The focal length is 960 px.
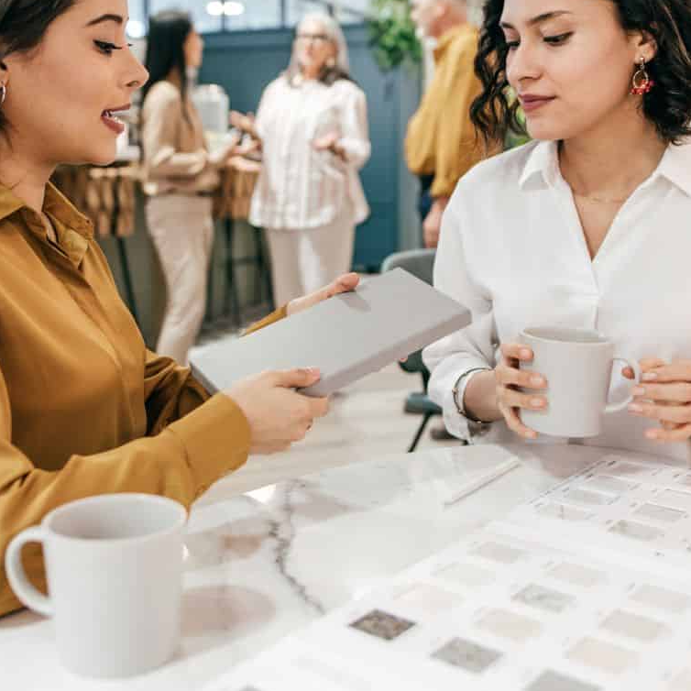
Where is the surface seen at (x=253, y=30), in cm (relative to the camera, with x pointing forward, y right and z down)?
(795, -78, -266)

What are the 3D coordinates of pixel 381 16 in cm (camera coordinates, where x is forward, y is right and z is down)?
(717, 28, -250)

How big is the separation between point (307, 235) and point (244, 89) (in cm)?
423

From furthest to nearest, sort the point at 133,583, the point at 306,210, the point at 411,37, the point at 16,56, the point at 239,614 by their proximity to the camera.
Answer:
the point at 411,37 > the point at 306,210 > the point at 16,56 > the point at 239,614 > the point at 133,583

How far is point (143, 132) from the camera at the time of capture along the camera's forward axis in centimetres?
395

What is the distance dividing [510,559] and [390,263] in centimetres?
165

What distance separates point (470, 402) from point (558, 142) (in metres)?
0.45

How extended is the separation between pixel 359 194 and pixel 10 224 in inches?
138

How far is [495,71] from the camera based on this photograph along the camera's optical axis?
1.61 m

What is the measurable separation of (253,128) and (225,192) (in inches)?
27.8

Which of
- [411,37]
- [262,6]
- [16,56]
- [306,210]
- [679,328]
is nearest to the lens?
[16,56]

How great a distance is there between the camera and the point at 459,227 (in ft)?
4.88

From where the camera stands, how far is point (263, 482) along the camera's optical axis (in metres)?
3.32

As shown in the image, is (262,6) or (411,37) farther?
(262,6)

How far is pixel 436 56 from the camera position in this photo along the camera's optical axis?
12.0 ft

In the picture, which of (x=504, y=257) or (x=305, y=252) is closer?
(x=504, y=257)

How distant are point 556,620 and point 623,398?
0.64m

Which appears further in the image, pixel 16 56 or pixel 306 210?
pixel 306 210

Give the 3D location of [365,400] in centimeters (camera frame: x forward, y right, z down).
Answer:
(443, 9, 25)

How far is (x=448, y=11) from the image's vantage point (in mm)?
3640

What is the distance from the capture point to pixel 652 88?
4.64 ft

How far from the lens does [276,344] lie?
1036 millimetres

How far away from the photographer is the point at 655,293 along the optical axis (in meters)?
1.33
